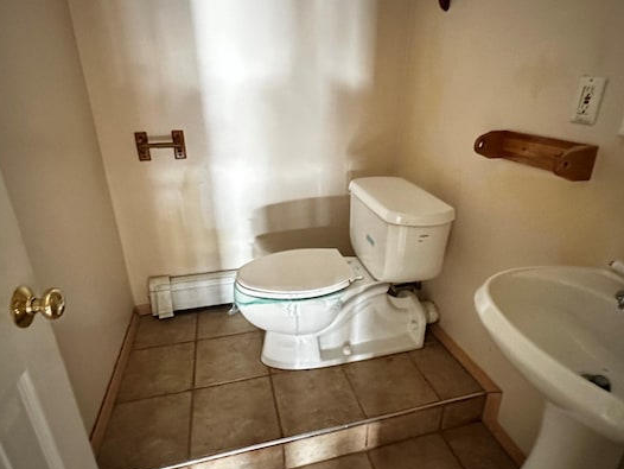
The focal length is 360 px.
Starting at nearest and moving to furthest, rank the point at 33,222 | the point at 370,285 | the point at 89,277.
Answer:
1. the point at 33,222
2. the point at 89,277
3. the point at 370,285

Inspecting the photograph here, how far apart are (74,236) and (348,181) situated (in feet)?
4.00

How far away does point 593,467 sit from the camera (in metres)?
0.85

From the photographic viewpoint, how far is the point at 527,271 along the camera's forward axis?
0.89 metres

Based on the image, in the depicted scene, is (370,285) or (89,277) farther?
(370,285)

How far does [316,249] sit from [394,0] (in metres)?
1.16

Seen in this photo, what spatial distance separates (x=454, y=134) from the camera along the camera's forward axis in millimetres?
1391

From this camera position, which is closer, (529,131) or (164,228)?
(529,131)

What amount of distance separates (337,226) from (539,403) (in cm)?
114

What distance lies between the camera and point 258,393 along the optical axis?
140 cm

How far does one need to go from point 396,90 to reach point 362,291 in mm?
983

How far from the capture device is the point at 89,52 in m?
1.39

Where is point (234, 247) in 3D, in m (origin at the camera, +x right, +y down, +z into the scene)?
(-0.40, 0.07, 1.85)

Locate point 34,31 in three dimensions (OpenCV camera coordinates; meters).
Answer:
(-0.81, -0.59, 1.03)

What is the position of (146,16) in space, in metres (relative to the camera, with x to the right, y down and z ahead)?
(-0.65, -0.86, 1.38)

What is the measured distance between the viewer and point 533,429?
3.86 ft

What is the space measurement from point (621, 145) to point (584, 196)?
15cm

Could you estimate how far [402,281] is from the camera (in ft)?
4.61

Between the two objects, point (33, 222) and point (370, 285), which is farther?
point (370, 285)

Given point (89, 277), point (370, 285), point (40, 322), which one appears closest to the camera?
point (40, 322)

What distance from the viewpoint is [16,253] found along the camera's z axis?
59cm

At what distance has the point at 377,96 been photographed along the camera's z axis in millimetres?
1710

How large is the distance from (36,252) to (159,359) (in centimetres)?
82
